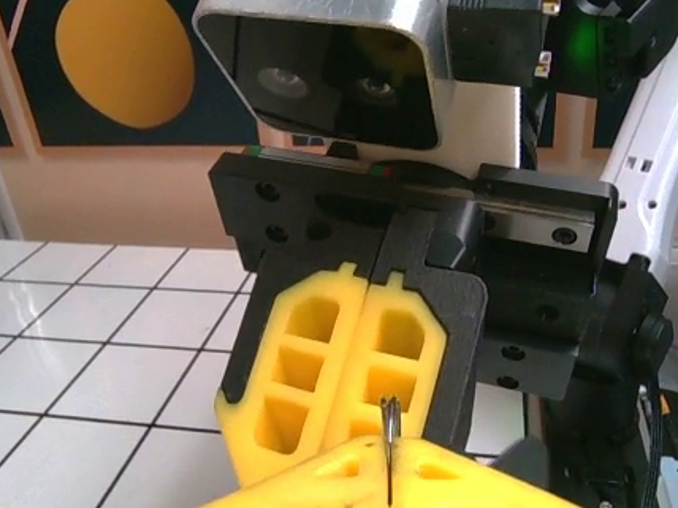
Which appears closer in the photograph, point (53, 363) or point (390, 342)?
point (390, 342)

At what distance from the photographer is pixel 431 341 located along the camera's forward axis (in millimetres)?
130

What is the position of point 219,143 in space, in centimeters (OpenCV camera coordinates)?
(-14.8, -13.8, 78.8)

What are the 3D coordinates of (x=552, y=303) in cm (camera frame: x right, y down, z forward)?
(5.5, 1.3, 15.9)

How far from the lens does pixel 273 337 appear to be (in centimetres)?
13.8

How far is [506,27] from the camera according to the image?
0.342ft

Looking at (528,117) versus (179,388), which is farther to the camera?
(179,388)

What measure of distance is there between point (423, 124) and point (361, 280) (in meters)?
0.037

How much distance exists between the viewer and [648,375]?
1.291ft

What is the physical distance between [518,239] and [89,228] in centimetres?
82.8

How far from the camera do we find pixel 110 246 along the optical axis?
81.7 centimetres

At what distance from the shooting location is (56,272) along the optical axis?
2.508 feet

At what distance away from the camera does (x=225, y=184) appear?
0.160 metres

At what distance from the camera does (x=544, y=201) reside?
0.149 m

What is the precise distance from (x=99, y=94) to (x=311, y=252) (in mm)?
738

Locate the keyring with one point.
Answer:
(388, 432)

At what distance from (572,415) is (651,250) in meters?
0.130

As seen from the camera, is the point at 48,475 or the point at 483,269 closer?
the point at 483,269
